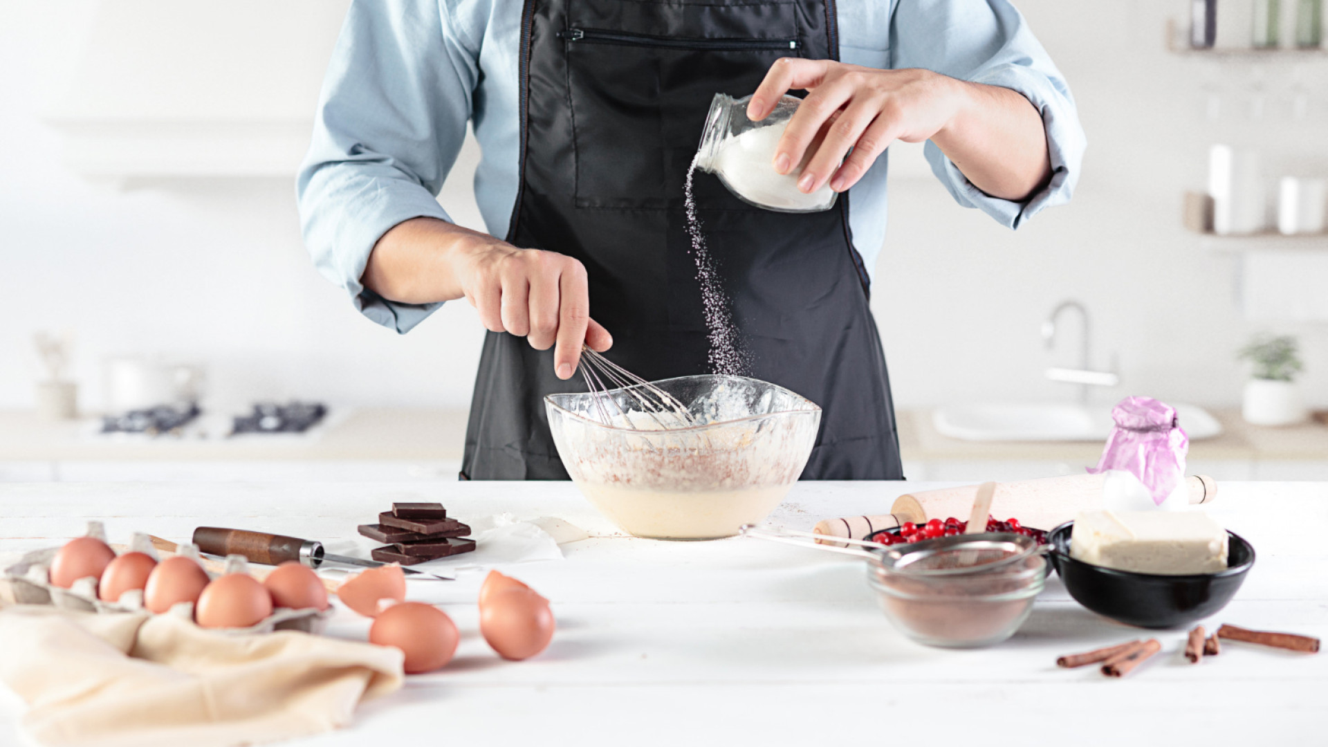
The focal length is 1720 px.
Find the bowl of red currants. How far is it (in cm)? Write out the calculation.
Pixel: (952, 530)
Opposite edges: (864, 537), (1046, 532)
Span in the image = sqrt((1046 - 864)^2 + (537 - 532)^2) = 182 px
True span: about 13.8 cm
Depth = focal length * true span / span in the image = 1720 * 13.8 / 182 = 130.4 cm
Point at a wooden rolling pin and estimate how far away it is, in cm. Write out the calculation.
Pixel: (1006, 503)
Opposite edges: (814, 530), (1212, 483)
Span in the image = sqrt((1212 - 814)^2 + (530 - 483)^2) = 401 px
True span: about 32.9 cm
Depth = focal length * true span / span in the image = 1720 * 32.9 / 401 = 141.1 cm
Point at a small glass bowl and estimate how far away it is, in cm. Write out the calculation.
Pixel: (959, 588)
Opposite edges: (877, 593), (1046, 581)
Span in the image = sqrt((1046 - 877)^2 + (593 - 581)^2) = 169 px
True span: about 11.2 cm
Depth = focal length * true span / span in the image = 1720 * 11.2 / 169 = 114.0 cm
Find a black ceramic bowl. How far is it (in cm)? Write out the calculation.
Pixel: (1150, 585)
Opposite edges: (1062, 579), (1235, 591)
Span in the image = sqrt((1235 - 1062)^2 + (591 - 579)^2) = 173 px
True span: about 11.7 cm
Depth = focal length * true span / span in the image = 1720 * 11.7 / 173 = 116.3 cm
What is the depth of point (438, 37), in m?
1.768
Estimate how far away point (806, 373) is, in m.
1.799
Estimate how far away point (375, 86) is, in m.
1.768
